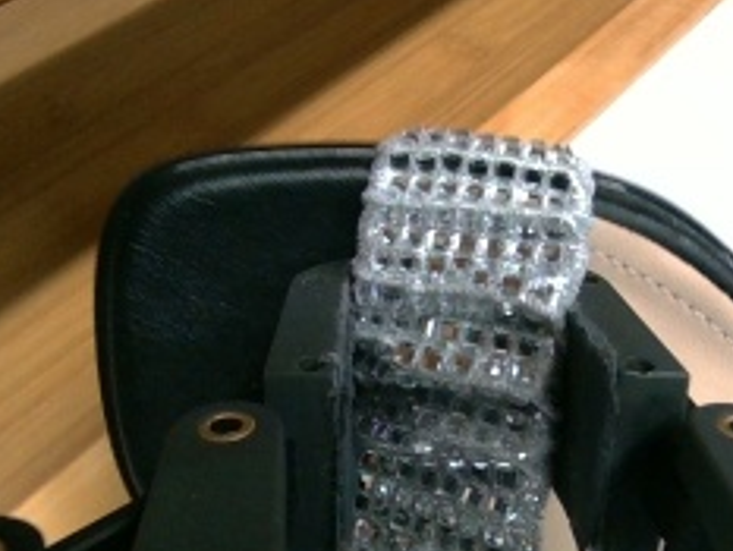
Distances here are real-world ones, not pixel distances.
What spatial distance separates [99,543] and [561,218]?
0.069 m

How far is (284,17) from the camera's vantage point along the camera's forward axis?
0.831 ft

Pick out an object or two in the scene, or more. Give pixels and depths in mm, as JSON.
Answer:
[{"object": "sparkling toe strap", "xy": [473, 303], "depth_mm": 93}]

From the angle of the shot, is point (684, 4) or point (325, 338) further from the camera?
point (684, 4)

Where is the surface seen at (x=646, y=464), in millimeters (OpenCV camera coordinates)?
(32, 21, 76)

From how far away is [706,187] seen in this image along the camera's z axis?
200 millimetres

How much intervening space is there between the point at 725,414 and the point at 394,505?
4.3 cm

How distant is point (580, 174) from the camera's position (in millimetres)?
98

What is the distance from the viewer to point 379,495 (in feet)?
0.304

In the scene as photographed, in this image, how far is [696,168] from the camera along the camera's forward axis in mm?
204

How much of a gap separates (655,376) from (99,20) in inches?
9.90

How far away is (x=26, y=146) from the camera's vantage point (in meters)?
0.220

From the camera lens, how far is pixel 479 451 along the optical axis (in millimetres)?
92

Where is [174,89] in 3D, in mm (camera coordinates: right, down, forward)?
(-65, -63, 232)

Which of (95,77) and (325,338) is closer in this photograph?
(325,338)

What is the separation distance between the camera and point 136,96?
231 millimetres

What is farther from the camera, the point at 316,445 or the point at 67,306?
the point at 67,306
